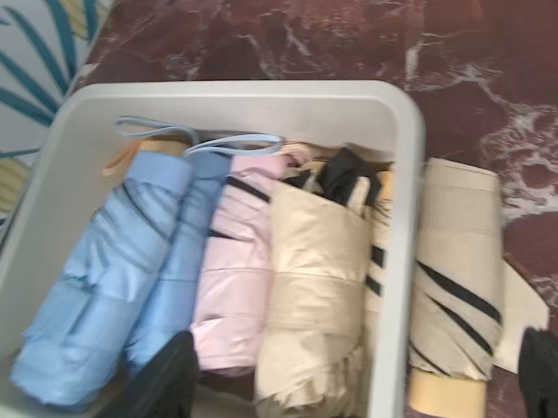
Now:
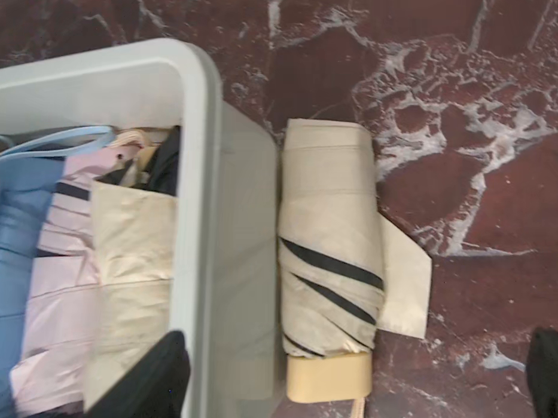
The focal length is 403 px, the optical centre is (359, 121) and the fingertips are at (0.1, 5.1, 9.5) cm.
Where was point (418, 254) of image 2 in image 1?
[536, 301]
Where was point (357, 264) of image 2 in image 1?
[486, 299]
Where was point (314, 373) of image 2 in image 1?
[439, 389]
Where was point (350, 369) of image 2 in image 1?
[469, 393]
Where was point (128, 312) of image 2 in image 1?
[306, 299]
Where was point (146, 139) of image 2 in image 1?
[309, 153]
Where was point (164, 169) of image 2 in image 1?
[338, 184]
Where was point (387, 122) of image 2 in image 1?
[513, 175]
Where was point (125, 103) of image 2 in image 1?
[294, 120]
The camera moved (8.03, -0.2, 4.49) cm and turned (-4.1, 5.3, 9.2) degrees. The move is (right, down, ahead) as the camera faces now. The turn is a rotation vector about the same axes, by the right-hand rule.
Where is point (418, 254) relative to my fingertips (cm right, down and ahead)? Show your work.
In image 1: (536, 301)
Lens distortion: small
Corrected for the turn = (536, 301) rotated by (4.1, -5.3, -9.2) degrees = (512, 236)
Shift in x = 512 - 418 = 94 px
Pixels from centre = 512 - 359 = 153 px
Depth = (focal length * move right - pixels from centre * move ahead) / shift = (403 * 8.03 - 153 * 4.49) / 94 = (3236.09 - 686.97) / 94 = 2549.12 / 94 = 27.1 cm
Right of the camera ~ 4.0 cm
Down from the camera ~ 8.3 cm
Offset = (right, down, depth) - fingertips = (4.0, 8.3, 27.1) - (0.1, 5.1, 9.5) = (3.9, 3.2, 17.6) cm
Would the fingertips close on that exact spot? no
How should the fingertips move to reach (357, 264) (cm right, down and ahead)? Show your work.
In image 1: (486, 299)
Lens distortion: small
Corrected for the turn = (486, 299) rotated by (4.1, -5.3, -9.2) degrees = (466, 243)
Shift in x = 466 - 357 = 109 px
Pixels from centre = 466 - 359 = 107 px
Depth = (focal length * move right - pixels from centre * move ahead) / shift = (403 * 8.03 - 107 * 4.49) / 109 = (3236.09 - 480.43) / 109 = 2755.66 / 109 = 25.3 cm
Right of the camera ~ -0.2 cm
Down from the camera ~ 8.4 cm
Offset = (right, down, depth) - fingertips = (-0.2, 8.4, 25.3) - (0.1, 5.1, 9.5) = (-0.3, 3.3, 15.8) cm
Would the fingertips close on that exact spot? no
